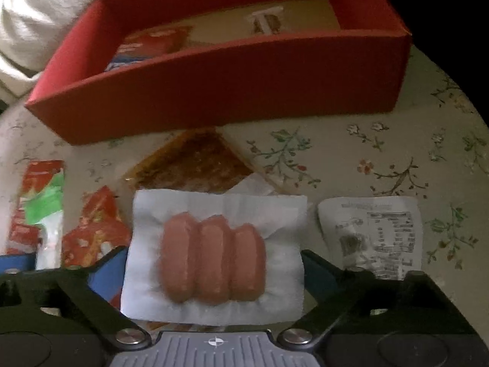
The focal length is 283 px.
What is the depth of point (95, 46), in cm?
27.8
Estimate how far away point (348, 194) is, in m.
0.180
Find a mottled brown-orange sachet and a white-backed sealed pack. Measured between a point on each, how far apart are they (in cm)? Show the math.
Mottled brown-orange sachet: pixel (193, 162), depth ~ 20.5 cm
White-backed sealed pack: pixel (214, 261), depth ~ 12.5 cm
Difference in the image plane ~ 5.5 cm
Depth difference = 20.5 - 12.5 = 8.0 cm
Total distance = sqrt(difference in the image plane**2 + depth difference**2) = sqrt(5.5**2 + 8.0**2) = 9.7 cm
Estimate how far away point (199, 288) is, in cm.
12.2
